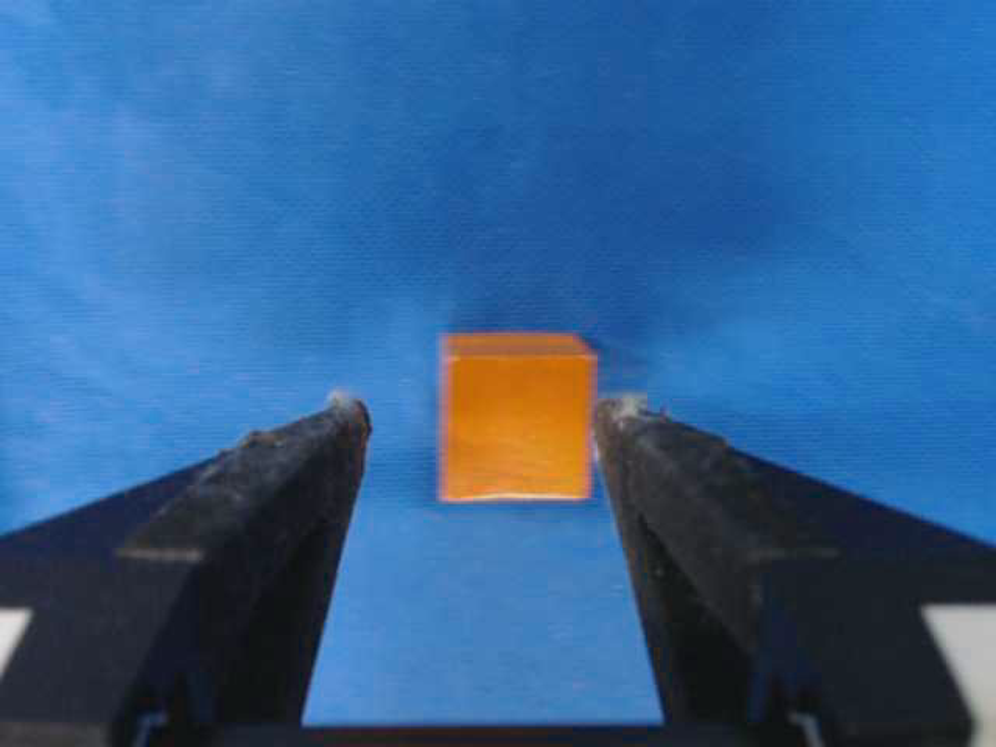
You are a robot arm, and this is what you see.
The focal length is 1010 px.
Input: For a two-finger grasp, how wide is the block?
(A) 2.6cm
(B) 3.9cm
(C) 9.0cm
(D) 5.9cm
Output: A
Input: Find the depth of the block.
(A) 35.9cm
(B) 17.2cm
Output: B
